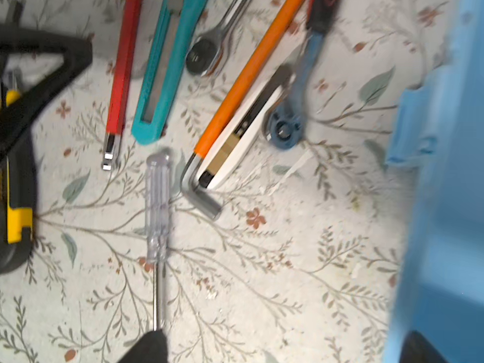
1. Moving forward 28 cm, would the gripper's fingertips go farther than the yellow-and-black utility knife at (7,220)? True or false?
true
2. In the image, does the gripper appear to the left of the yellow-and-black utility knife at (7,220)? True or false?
false
